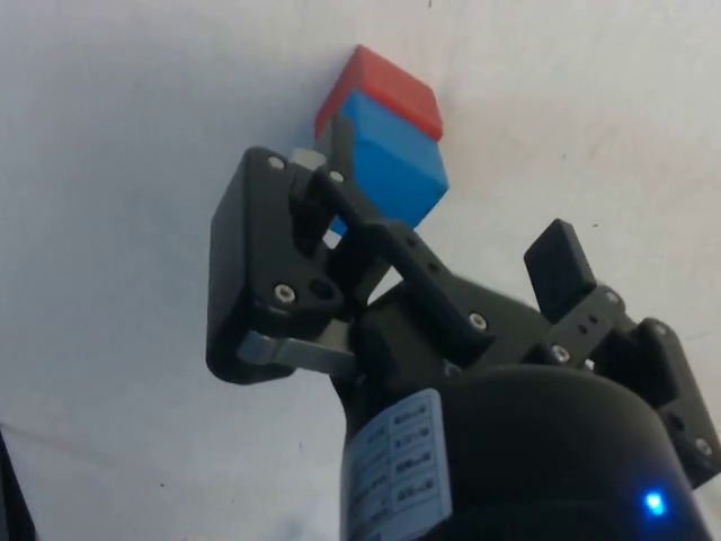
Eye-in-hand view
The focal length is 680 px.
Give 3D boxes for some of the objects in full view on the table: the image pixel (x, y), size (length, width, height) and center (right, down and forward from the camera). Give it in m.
1. red block: [367, 71]; [0.064, 0.036, 0.051]; [0.006, -0.093, 0.357] m

